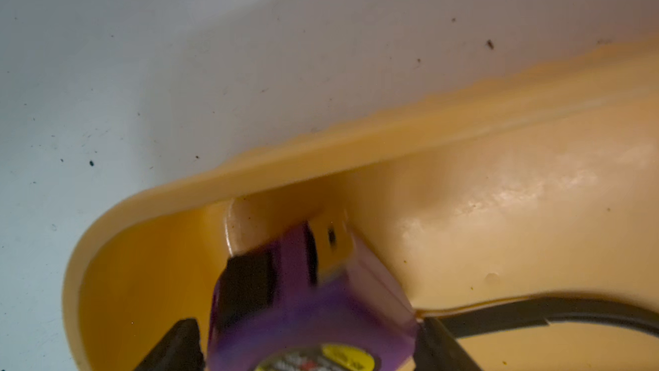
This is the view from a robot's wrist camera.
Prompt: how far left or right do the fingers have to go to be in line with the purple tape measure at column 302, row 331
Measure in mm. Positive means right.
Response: -2

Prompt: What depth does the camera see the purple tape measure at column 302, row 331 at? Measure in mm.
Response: 98

